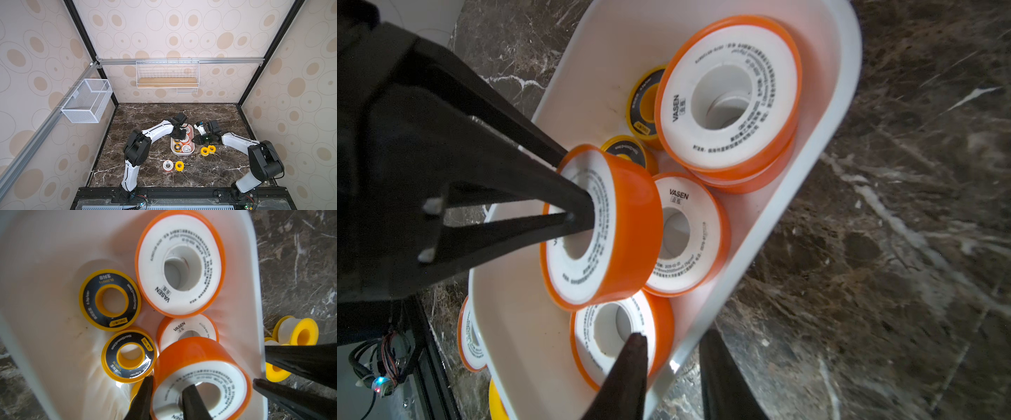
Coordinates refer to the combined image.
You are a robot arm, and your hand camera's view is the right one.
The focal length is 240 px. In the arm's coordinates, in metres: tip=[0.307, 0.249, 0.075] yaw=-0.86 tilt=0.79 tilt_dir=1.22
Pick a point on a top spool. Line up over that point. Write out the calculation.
Top spool: at (727, 99)
Where the gripper would land: (674, 342)
Offset right in the image ≈ 0.020 m
Offset up in the image ≈ 0.109 m
Image right, in the arm's axes = (cos(yaw), sin(yaw)) = (cos(-0.86), sin(-0.86)) = (0.652, -0.758)
Image up, in the arm's axes = (-sin(yaw), cos(yaw)) = (0.758, 0.652)
Move = offset right × image right + offset up × image up = 0.020 × (0.652, -0.758) + 0.109 × (0.758, 0.652) = (0.096, 0.056) m
Goal = tip + move = (0.307, 0.249) + (0.096, 0.056) = (0.403, 0.305) m
Distance to move = √(0.096² + 0.056²) = 0.111 m
Lined up already (within 0.02 m)? 0.111 ≥ 0.02, so no
